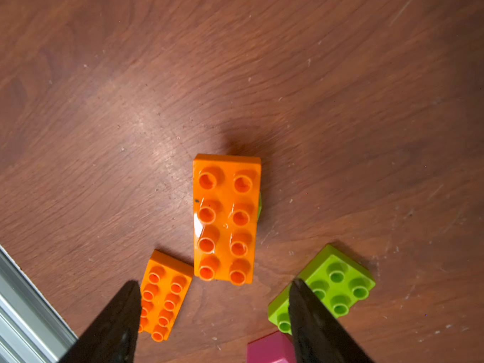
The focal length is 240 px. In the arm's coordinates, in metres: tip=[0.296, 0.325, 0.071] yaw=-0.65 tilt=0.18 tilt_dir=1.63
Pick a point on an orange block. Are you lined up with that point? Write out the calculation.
Orange block: pixel (225, 218)
Where the gripper would land: (225, 248)
Gap right in the picture: about -0.001 m
Gap up in the picture: about 0.016 m
Picture right, in the arm's axes = (cos(yaw), sin(yaw)) = (cos(-0.65), sin(-0.65)) = (0.796, -0.605)
Picture up, in the arm's axes = (-sin(yaw), cos(yaw)) = (0.605, 0.796)
Move = gap right * picture right + gap up * picture up = -0.001 * (0.796, -0.605) + 0.016 * (0.605, 0.796) = (0.009, 0.013) m
Goal = tip + move = (0.296, 0.325) + (0.009, 0.013) = (0.305, 0.338) m
Length of the move = sqrt(0.009^2 + 0.013^2) = 0.016 m
Lined up (within 0.02 m)? 0.016 < 0.02, so yes
